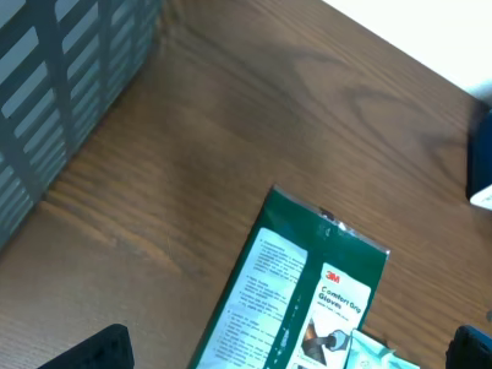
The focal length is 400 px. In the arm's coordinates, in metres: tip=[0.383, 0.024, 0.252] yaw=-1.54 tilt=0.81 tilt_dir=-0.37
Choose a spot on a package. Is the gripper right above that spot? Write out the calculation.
Package: pixel (268, 359)
Going straight down, the gripper lands at: (165, 325)
Offset right in the image ~ 0.086 m
Offset up in the image ~ -0.028 m
Image right, in the arm's axes = (cos(yaw), sin(yaw)) = (cos(-1.54), sin(-1.54)) = (0.031, -1.000)
Image up, in the arm's axes = (-sin(yaw), cos(yaw)) = (1.000, 0.031)
Move = offset right * image right + offset up * image up = 0.086 * (0.031, -1.000) + (-0.028) * (1.000, 0.031) = (-0.025, -0.087) m
Target = tip + move = (0.383, 0.024) + (-0.025, -0.087) = (0.358, -0.063) m
Distance to move = sqrt((-0.025)**2 + (-0.087)**2) = 0.091 m
Lined up (within 0.02 m)? 0.091 >= 0.02, so no
